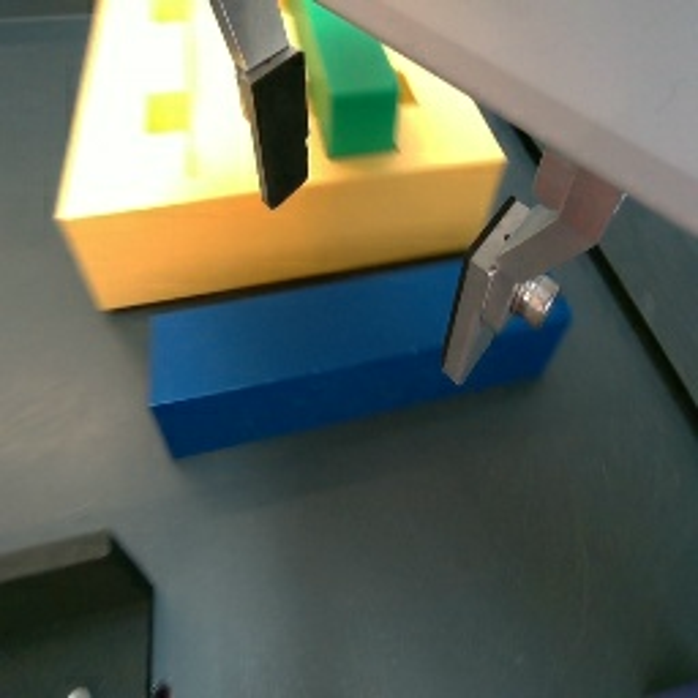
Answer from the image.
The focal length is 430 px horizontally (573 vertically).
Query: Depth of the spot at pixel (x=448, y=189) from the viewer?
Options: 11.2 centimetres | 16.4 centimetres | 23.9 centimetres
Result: 23.9 centimetres
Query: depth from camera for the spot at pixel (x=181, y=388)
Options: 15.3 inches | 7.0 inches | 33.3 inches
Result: 7.0 inches
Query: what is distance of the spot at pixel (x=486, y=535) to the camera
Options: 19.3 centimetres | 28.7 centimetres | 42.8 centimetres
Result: 19.3 centimetres
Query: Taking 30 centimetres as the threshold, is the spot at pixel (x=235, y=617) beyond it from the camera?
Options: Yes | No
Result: No
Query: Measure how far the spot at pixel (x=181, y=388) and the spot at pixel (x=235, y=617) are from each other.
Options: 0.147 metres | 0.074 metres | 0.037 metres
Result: 0.074 metres
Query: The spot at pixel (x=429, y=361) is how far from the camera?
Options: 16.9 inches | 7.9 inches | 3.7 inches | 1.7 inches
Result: 7.9 inches
